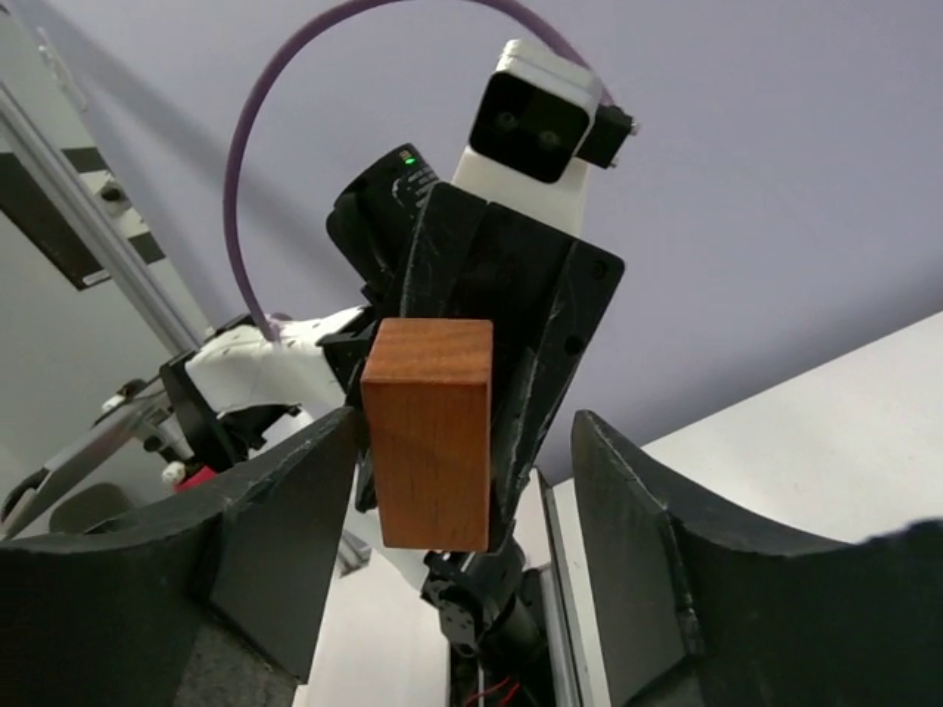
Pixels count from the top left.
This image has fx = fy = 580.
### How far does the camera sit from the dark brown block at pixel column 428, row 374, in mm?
135

